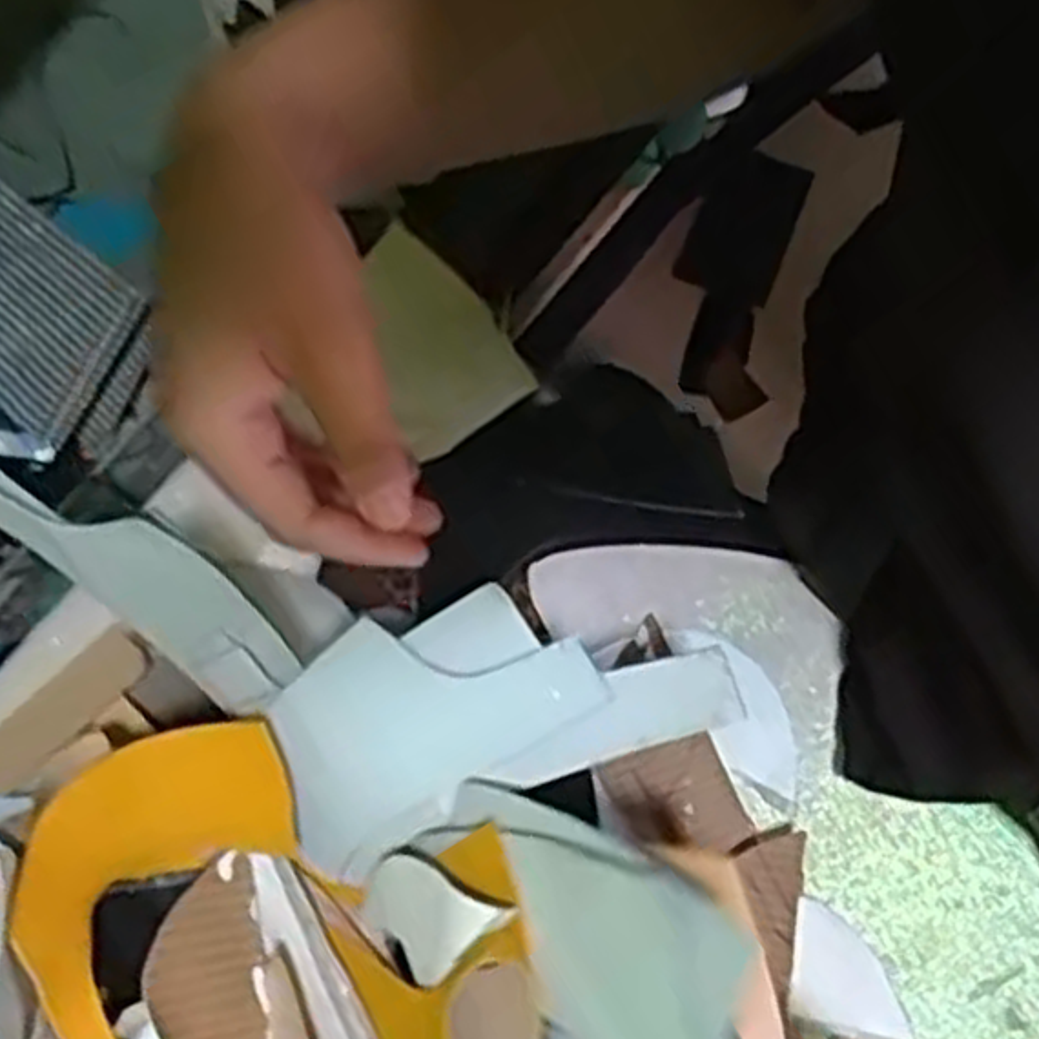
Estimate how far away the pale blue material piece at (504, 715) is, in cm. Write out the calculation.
Edges: (298, 843), (725, 661)
Actual size ≈ 15.2 cm
Size in pixels = √((725 − 298)² + (843 − 661)²) = 464 px
Focal length ≈ 1260 px
Depth = focal length × actual size ÷ size in pixels = 1260 × 15.2 ÷ 464 = 41.3 cm
